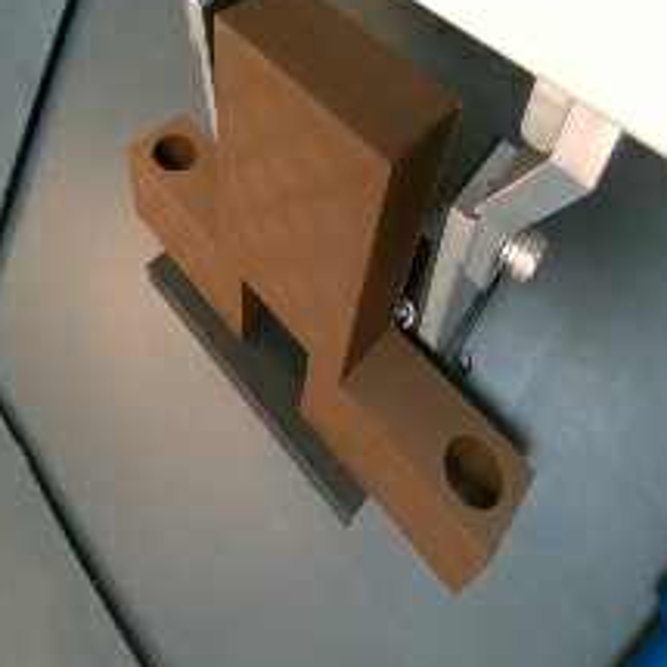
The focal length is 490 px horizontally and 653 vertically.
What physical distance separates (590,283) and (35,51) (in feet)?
1.01

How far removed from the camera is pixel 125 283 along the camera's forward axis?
0.27 metres

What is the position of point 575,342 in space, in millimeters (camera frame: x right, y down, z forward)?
(86, 2, 178)

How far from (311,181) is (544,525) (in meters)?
0.13

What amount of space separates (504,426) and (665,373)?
53 millimetres

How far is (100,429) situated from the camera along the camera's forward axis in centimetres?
27.6

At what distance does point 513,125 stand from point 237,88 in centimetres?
10.8

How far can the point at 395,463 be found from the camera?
0.16m

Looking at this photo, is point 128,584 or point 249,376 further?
point 128,584

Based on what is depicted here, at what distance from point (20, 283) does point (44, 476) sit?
0.312 feet

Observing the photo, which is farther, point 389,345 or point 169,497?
point 169,497

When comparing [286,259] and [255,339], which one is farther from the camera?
[255,339]

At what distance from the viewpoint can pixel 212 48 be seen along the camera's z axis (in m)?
0.14

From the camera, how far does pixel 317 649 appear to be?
0.734 ft

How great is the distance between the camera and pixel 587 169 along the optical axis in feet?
0.28

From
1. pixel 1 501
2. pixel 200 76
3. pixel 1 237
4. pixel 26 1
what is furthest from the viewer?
pixel 1 237

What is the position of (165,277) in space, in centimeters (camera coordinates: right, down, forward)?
(-7.4, -1.8, 20.8)

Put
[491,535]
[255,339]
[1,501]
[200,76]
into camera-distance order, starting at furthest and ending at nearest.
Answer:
[1,501] > [200,76] > [255,339] > [491,535]

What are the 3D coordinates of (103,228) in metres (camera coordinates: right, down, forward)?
(-0.133, -0.046, 0.271)

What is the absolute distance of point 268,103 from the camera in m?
0.12

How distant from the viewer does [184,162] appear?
0.21m

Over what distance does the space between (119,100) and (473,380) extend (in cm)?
22.0

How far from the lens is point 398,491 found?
163 millimetres
